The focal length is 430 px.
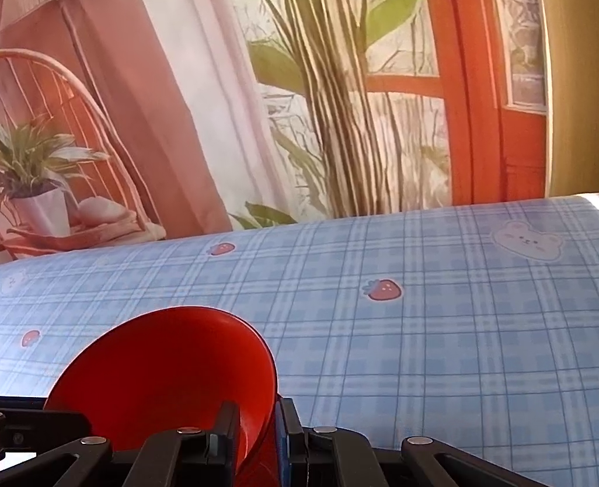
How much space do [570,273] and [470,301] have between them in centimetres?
9.3

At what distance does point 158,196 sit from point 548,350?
517mm

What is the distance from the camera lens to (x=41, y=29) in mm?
450

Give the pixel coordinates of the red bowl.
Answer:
(165, 373)

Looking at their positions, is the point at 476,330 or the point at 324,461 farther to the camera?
the point at 476,330

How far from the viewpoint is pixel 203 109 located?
496 mm

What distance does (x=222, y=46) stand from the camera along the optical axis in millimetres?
441

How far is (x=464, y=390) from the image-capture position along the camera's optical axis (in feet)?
0.807

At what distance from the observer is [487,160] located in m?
0.427

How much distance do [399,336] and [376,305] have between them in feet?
0.121

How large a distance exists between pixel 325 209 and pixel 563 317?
327 millimetres

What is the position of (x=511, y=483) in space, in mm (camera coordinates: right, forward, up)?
(40, 64, -41)

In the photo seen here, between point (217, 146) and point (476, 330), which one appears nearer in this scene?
point (476, 330)

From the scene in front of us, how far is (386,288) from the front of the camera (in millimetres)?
340

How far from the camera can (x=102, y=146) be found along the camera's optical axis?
1.812ft

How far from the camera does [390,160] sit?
475mm

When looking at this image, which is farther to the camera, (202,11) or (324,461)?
(202,11)

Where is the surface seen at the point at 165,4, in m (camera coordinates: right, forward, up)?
(-0.137, 0.417, 0.268)
